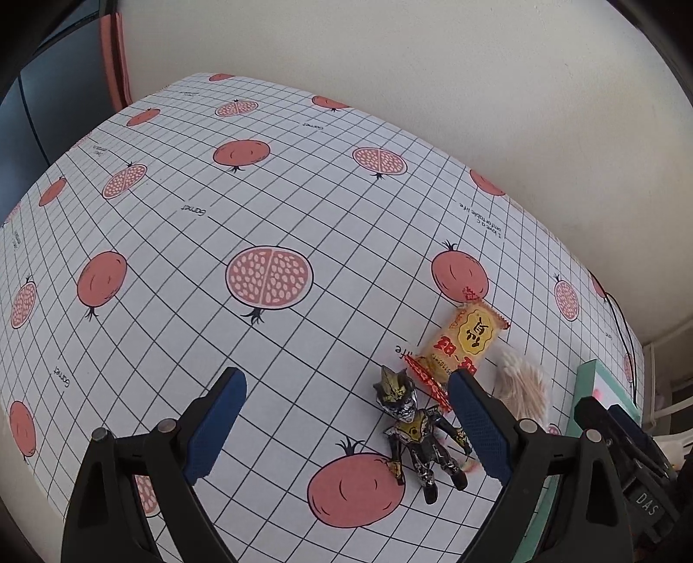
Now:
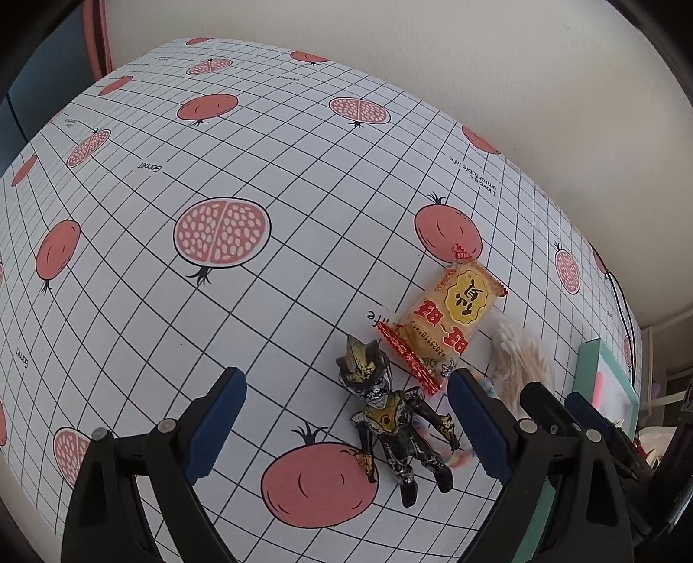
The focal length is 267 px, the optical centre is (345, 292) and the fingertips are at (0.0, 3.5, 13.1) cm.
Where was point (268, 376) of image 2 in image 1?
[315, 399]
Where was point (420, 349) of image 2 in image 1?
[439, 376]
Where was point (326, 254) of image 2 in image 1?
[360, 299]
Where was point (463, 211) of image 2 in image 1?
[472, 255]
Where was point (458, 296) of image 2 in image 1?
[468, 331]
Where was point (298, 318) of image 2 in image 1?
[340, 352]
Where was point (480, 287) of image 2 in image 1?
[486, 323]
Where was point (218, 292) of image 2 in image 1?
[270, 330]
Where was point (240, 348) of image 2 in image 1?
[291, 377]
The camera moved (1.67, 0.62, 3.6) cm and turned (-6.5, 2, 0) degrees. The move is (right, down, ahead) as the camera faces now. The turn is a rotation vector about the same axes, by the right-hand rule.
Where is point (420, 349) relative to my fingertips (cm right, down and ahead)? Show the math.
Same point in image 1: (439, 376)
Lens distortion: small
Corrected for the turn = (439, 376) rotated by (6.5, -2, 0) degrees = (426, 343)
Disparity in x = 426 − 420 = 6 px, too small to triangulate
Estimated depth ≈ 14.7 cm
Right of the camera ≈ 4.3 cm
Down from the camera ≈ 3.3 cm
From the fingertips = (right, down, depth) − fingertips = (4.3, 3.3, 14.7) − (0.0, 3.5, 13.1) = (4.3, -0.2, 1.6) cm
Would the fingertips close on that exact spot? no
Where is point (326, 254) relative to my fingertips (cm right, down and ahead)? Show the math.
Same point in image 1: (360, 299)
Lens distortion: small
Corrected for the turn = (360, 299) rotated by (6.5, -2, 0) degrees = (351, 269)
Disparity in x = 351 − 326 = 25 px
Pixels from centre = 351 − 345 = 6 px
Depth = (focal length × move right − pixels from centre × move ahead) / disparity = (267 × 1.67 − 6 × 3.6) / 25 = (445.89 − 21.6) / 25 = 424.29 / 25 = 17.0 cm
Right of the camera = (x − centre x) × depth / focal length = (326 − 345) × 17.0 / 267 = -1.2 cm
Down from the camera = (y − centre y) × depth / focal length = (254 − 292) × 17.0 / 267 = -2.4 cm
From the fingertips = (right, down, depth) − fingertips = (-1.2, -2.4, 17.0) − (0.0, 3.5, 13.1) = (-1.2, -5.9, 3.9) cm
Would the fingertips close on that exact spot? no
